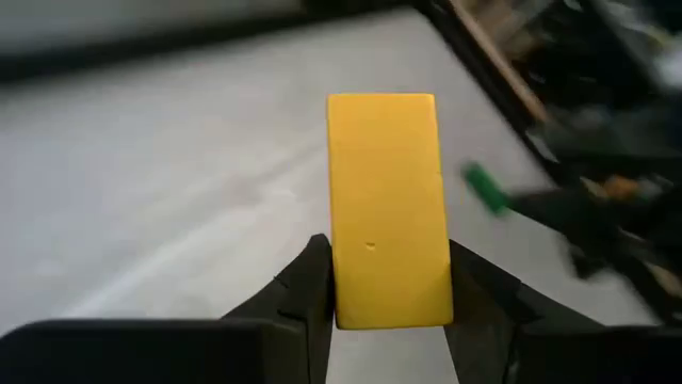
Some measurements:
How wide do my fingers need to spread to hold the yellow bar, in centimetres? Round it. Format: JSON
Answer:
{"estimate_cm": 3}
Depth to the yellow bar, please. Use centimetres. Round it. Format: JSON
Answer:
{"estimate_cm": 9}
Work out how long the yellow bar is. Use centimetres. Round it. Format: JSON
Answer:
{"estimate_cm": 6}
